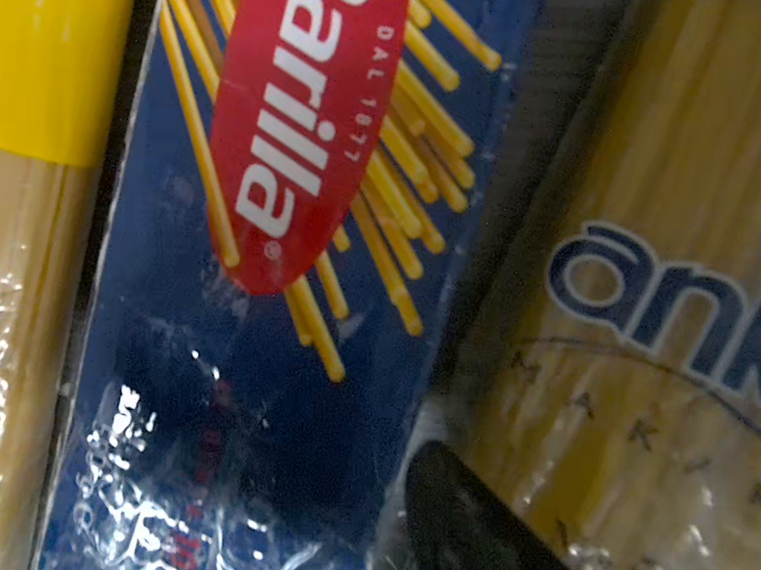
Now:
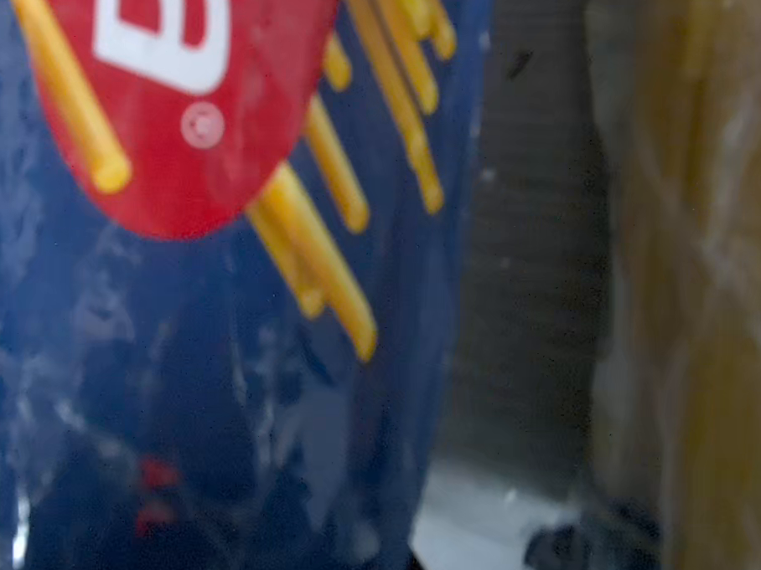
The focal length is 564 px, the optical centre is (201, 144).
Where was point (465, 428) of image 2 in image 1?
out of view
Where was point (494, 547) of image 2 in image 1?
out of view
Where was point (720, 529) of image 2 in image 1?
out of view
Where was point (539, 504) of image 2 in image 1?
out of view
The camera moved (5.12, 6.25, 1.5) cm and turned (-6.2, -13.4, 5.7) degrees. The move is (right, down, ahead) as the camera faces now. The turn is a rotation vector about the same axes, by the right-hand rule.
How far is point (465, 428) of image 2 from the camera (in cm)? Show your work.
Same point in image 1: out of view, so can't triangulate
Estimated depth ≈ 11.3 cm
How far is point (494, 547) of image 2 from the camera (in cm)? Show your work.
Same point in image 1: out of view, so can't triangulate
Estimated depth ≈ 11.4 cm
